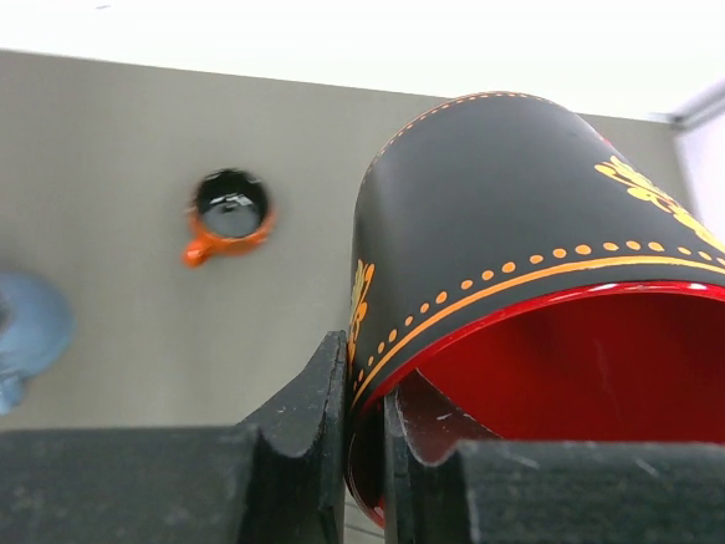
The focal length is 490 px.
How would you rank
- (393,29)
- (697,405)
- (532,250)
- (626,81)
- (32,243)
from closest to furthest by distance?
1. (532,250)
2. (697,405)
3. (32,243)
4. (393,29)
5. (626,81)

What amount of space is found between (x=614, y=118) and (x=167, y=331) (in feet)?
2.296

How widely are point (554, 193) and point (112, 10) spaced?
542 mm

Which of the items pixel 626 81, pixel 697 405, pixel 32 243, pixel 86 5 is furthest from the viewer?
pixel 626 81

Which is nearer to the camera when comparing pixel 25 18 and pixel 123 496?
pixel 123 496

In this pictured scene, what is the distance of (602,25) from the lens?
58.5 centimetres

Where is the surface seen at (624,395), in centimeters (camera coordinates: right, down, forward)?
(8.2, 3.9, 15.1)

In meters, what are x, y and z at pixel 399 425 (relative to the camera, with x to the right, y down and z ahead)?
(0.006, 0.025, 0.080)

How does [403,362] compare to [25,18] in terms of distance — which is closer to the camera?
[403,362]

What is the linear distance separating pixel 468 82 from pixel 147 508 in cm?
70.4

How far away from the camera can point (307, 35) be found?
0.550m

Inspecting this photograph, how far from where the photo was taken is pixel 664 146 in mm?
762

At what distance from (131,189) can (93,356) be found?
0.167 metres

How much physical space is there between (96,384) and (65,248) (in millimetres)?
131

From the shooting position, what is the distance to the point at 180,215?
49.5 centimetres

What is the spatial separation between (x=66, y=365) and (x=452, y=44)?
54.1 cm

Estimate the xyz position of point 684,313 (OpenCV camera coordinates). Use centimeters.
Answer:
(8.7, 1.1, 12.9)

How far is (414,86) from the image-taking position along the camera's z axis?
635 mm

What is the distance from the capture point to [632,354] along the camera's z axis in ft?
0.487

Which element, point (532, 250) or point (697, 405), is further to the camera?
point (697, 405)

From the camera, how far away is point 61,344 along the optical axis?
423mm

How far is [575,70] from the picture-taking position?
2.176ft

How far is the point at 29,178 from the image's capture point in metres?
0.461
